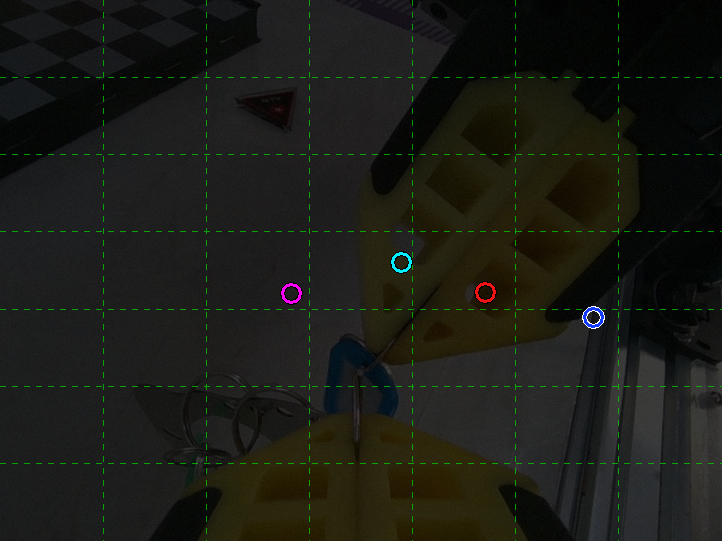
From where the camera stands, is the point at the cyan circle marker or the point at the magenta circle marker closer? The point at the cyan circle marker is closer.
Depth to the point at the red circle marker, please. 9.6cm, roughly.
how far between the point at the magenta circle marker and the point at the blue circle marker I'd say 24.4cm.
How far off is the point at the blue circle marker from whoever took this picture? It's about 35.8cm away.
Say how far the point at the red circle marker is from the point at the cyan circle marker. About 2.2cm apart.
